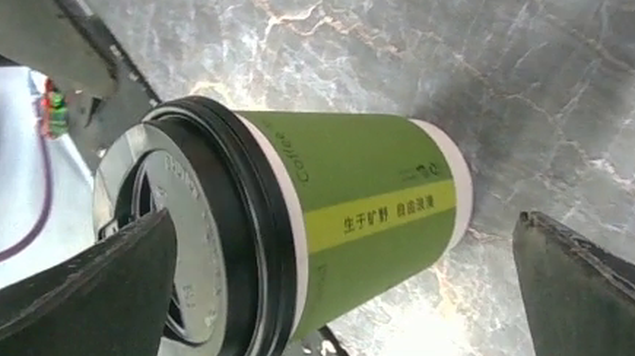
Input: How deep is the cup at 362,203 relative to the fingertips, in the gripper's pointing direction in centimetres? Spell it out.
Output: three centimetres
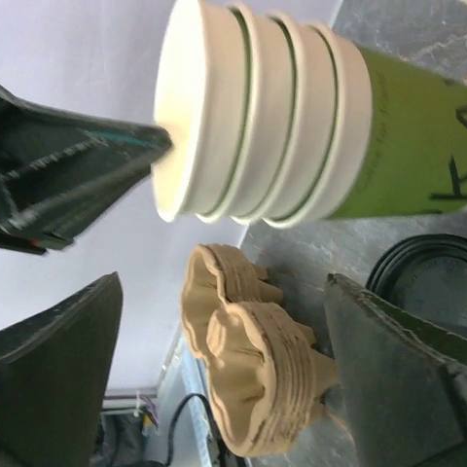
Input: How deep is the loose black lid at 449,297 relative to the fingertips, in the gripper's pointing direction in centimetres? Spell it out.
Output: four centimetres
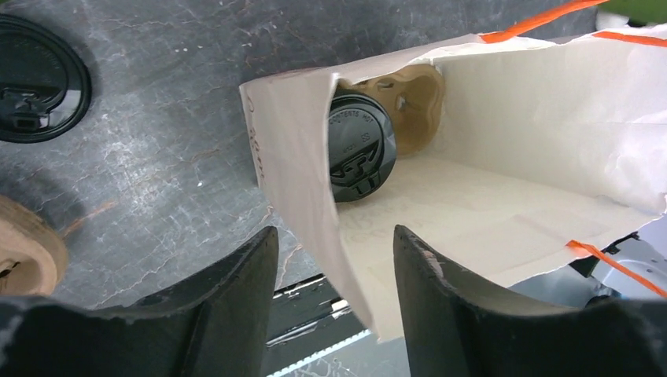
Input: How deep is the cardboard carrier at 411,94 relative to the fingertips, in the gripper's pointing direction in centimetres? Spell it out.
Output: twenty-six centimetres
